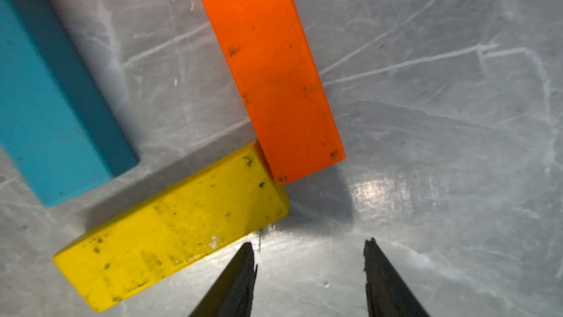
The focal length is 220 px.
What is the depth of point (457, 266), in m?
0.118
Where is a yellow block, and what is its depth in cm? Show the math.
Pixel: (229, 199)
Edges: (73, 284), (271, 177)
Size in the image = √((271 − 73)² + (284 − 177)²) = 225 px
True size ≈ 9.4 cm
Distance = focal length × true size ÷ size in the image = 220 × 9.4 ÷ 225 = 9.2 cm
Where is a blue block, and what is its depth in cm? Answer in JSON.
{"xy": [62, 140], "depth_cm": 8.0}
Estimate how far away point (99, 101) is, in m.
0.090
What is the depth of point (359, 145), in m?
0.102
